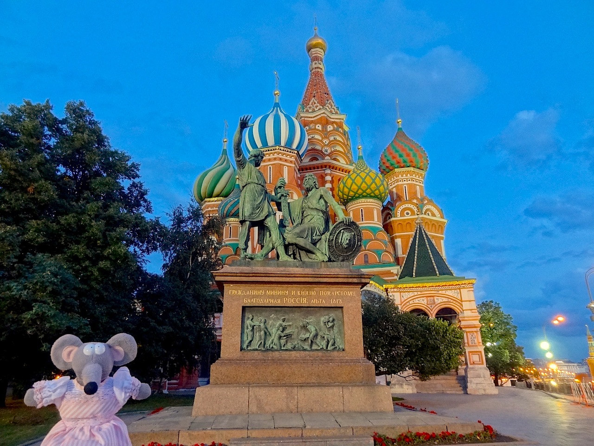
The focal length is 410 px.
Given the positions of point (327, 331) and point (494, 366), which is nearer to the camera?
point (327, 331)

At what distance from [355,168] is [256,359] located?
103ft

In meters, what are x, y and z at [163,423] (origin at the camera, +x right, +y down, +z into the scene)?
(-2.19, 3.28, 6.71)

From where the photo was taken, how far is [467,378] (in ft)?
76.6

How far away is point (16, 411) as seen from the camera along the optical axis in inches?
502

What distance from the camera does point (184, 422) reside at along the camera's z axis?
6.82 m

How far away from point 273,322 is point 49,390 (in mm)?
5571

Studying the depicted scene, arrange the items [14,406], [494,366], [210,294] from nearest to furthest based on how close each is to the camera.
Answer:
[14,406]
[210,294]
[494,366]

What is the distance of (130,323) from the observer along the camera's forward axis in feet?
50.4

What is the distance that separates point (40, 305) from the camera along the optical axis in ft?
32.7

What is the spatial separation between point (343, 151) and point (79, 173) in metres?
33.1

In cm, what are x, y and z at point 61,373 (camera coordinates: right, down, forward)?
(-782, 499, 1358)

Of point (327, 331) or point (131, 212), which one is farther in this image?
point (131, 212)

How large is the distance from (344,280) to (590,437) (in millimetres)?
5260

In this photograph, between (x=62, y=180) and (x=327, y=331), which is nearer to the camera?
(x=327, y=331)

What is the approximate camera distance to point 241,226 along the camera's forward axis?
9.94 meters

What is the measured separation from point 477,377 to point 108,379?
23940mm

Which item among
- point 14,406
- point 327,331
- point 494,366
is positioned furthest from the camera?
point 494,366

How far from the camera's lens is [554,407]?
1388 centimetres

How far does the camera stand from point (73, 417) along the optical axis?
335cm

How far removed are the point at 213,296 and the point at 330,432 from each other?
15.5 meters

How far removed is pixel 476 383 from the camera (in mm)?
22875

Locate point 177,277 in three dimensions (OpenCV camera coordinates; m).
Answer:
(-5.70, 2.59, 19.47)
